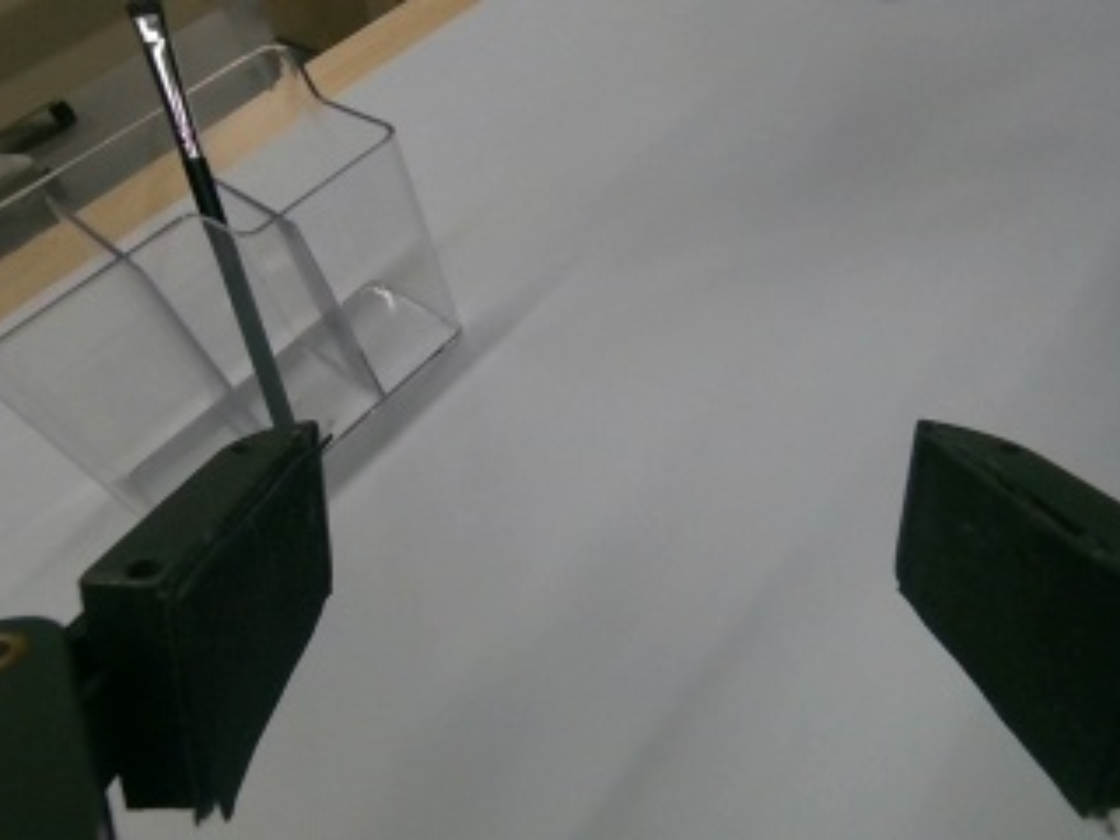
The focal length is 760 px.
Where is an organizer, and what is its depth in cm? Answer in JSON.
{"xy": [117, 309], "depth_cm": 18.7}
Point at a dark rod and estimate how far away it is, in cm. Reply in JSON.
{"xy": [253, 341], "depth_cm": 21.9}
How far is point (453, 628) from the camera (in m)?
0.216
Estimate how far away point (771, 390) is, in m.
0.248
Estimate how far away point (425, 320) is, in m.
0.270
